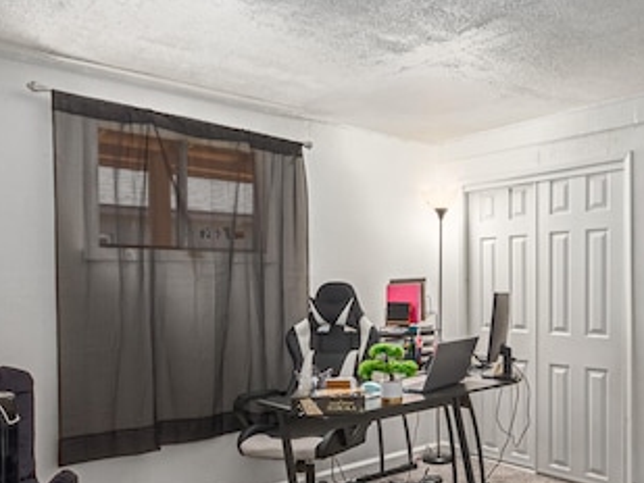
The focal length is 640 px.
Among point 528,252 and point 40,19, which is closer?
point 40,19

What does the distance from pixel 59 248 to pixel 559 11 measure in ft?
8.26

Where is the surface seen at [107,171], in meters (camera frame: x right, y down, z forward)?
(-1.04, -0.33, 3.45)

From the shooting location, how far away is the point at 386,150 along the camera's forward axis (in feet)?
15.5

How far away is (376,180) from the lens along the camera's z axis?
4.64 metres

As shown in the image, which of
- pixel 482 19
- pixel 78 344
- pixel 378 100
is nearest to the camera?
pixel 482 19

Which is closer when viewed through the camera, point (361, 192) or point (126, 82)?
point (126, 82)

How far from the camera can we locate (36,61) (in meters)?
3.39

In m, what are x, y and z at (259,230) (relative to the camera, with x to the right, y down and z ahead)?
(-0.35, -0.06, 3.90)

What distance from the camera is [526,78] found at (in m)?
3.43

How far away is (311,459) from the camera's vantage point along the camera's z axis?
10.4 ft

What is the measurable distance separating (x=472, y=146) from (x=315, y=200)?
130 centimetres

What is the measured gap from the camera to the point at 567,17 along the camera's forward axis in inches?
105

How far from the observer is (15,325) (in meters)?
3.24

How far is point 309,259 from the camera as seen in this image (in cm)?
421

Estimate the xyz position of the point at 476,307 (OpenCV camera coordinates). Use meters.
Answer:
(1.17, 0.50, 4.70)

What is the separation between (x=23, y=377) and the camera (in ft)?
9.72

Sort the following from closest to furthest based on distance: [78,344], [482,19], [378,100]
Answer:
[482,19] < [78,344] < [378,100]

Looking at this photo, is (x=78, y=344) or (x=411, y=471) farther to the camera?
(x=411, y=471)

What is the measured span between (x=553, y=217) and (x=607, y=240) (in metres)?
0.44

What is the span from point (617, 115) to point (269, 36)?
6.94ft

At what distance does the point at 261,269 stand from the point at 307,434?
123 centimetres

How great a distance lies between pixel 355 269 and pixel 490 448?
166 centimetres
